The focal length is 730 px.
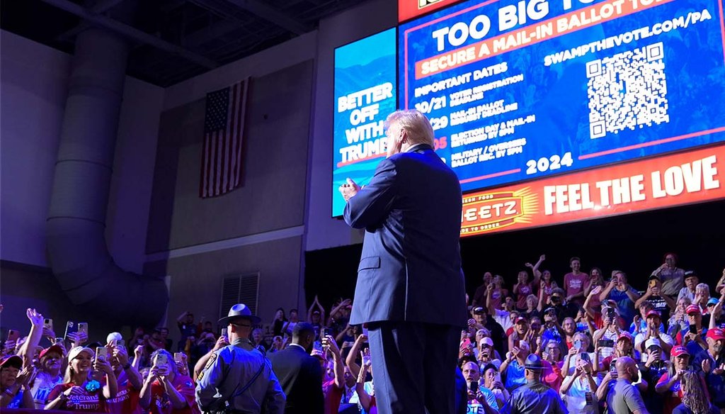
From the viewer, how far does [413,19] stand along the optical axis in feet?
35.3

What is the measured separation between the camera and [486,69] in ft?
32.3

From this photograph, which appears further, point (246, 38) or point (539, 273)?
point (246, 38)

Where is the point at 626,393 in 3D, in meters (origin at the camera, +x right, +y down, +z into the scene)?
(2.13, 1.51, 5.93)

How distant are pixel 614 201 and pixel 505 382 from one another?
8.60 feet

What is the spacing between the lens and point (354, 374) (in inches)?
268

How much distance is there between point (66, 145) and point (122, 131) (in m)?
2.13

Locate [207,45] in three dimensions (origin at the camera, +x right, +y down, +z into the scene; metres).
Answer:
(-3.37, -3.51, 16.02)

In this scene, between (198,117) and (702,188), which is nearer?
(702,188)

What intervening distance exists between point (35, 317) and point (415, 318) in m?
4.93

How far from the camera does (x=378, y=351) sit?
2354 mm

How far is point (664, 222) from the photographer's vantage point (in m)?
9.01

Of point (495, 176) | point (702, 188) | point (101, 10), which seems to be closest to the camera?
point (702, 188)

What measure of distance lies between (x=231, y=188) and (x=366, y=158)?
16.7ft

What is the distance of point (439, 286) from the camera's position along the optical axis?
95.7 inches

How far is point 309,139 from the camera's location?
14.2m

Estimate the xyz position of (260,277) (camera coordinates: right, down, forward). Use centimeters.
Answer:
(-199, 137, 1427)

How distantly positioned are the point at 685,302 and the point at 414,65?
4974 mm

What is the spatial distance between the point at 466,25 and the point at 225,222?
730cm

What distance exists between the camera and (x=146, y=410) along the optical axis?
19.2 ft

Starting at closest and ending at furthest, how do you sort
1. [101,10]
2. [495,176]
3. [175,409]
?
[175,409] < [495,176] < [101,10]

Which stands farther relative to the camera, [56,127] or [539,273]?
[56,127]

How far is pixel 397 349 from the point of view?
2336 millimetres
